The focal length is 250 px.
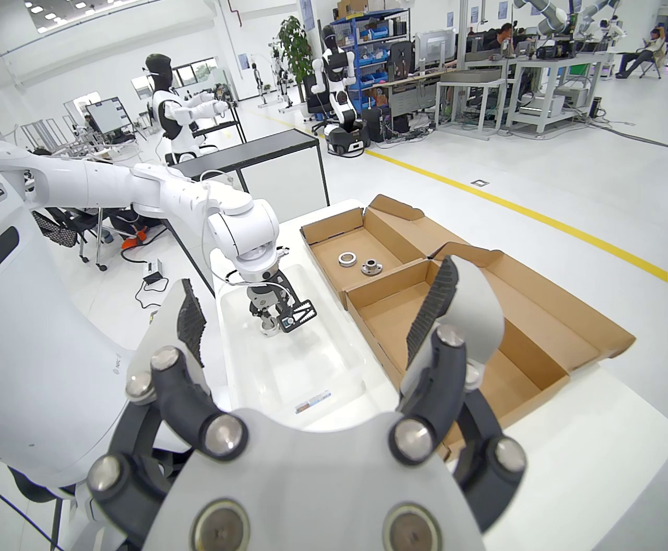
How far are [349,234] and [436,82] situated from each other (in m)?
4.36

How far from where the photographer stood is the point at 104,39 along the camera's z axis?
174.82 inches

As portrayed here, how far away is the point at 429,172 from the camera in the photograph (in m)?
2.79

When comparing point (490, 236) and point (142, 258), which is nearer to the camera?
point (490, 236)

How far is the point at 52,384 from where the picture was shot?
0.967ft

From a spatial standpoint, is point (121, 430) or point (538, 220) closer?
point (121, 430)

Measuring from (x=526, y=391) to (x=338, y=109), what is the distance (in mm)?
4009

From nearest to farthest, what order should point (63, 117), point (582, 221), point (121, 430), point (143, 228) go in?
point (121, 430) → point (582, 221) → point (143, 228) → point (63, 117)

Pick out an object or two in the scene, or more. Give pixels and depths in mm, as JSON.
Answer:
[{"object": "small label", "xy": [313, 402], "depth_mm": 438}]

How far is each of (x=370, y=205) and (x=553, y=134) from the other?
383.6 centimetres

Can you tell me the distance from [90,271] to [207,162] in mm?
2286

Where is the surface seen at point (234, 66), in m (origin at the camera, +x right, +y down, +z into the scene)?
(-1.852, -4.206, 5.128)

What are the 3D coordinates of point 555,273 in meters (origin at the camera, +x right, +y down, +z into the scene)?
(1.456, 0.052, 1.462)

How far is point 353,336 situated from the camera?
0.53m

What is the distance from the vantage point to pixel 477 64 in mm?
3499

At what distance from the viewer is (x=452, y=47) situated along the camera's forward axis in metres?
3.74

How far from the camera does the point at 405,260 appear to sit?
0.66 meters

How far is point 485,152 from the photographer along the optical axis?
2949 millimetres
